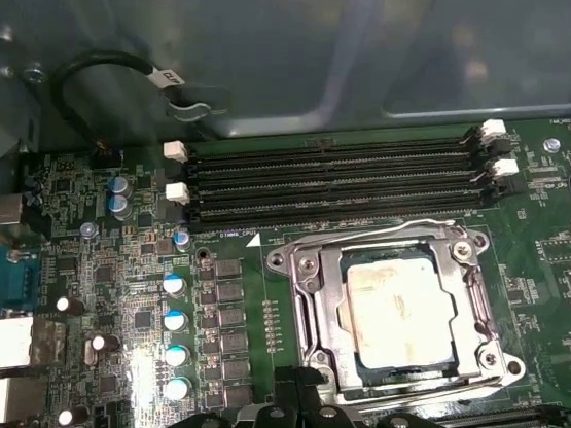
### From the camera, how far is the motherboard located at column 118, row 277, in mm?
It's 172 mm away.

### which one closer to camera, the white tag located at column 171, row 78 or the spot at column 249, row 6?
The spot at column 249, row 6 is nearer.

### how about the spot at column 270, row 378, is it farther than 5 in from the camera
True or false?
True.

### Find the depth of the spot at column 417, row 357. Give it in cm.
It's about 16.4 cm away.

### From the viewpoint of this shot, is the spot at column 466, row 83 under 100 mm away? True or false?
False.

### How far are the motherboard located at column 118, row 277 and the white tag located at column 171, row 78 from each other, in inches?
3.4 in

